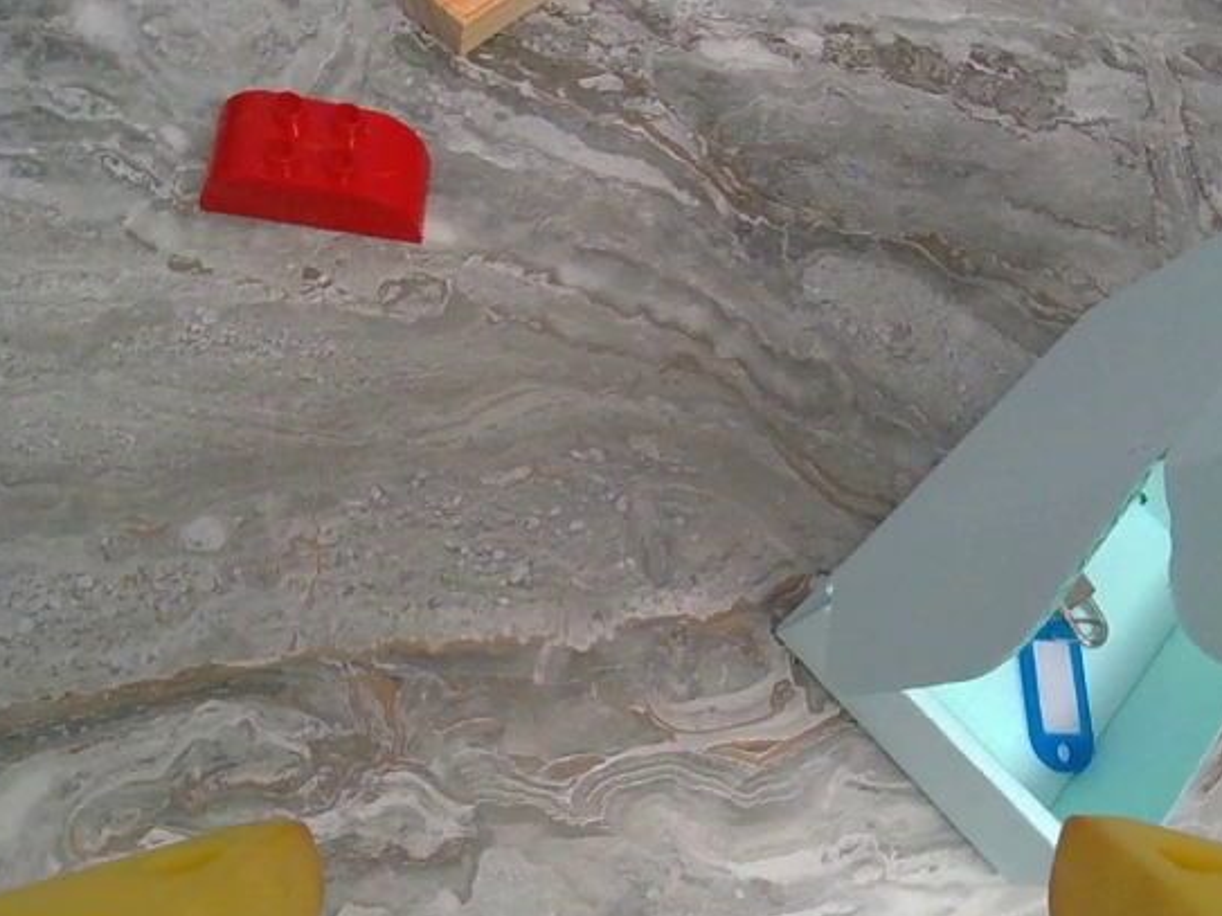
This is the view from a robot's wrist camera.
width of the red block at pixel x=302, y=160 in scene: 4 cm
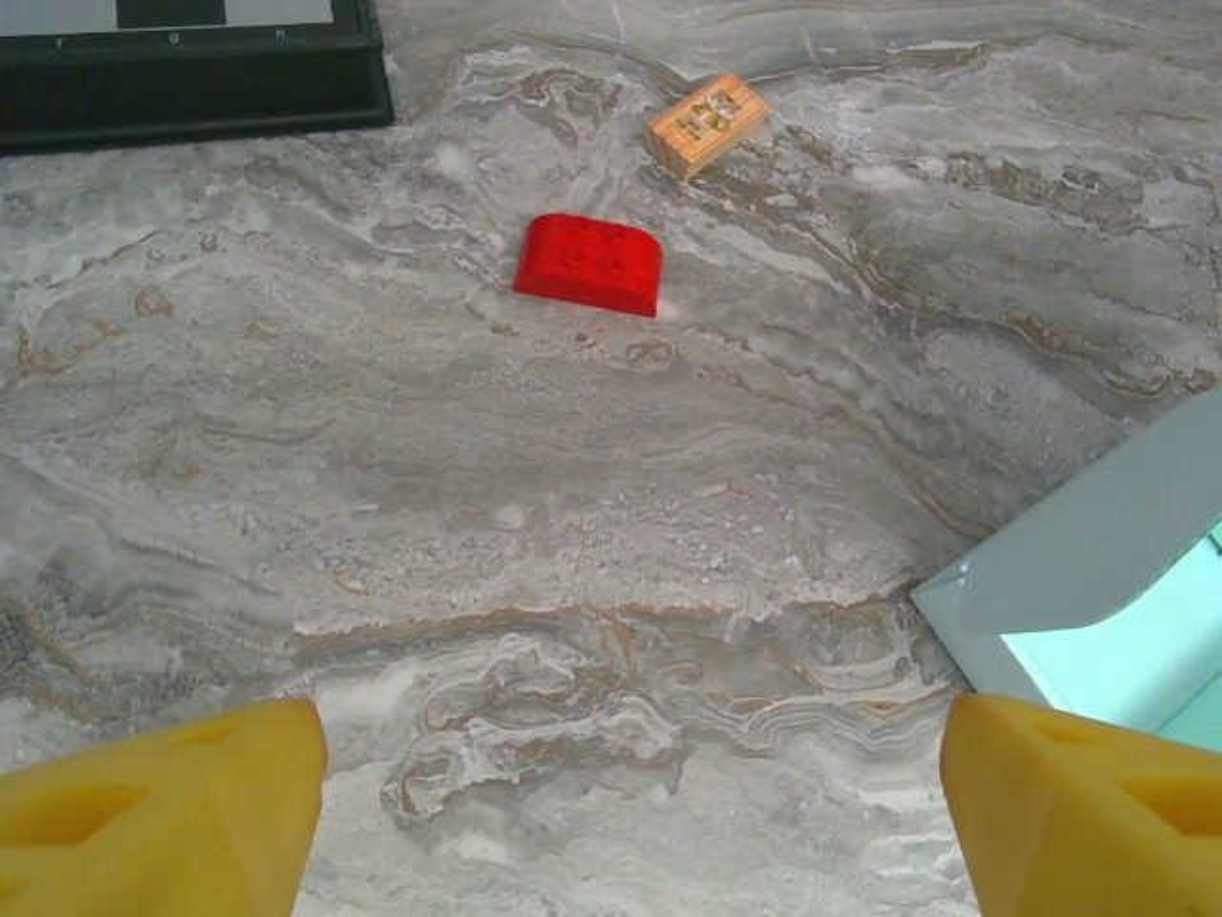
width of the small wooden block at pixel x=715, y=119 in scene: 3 cm
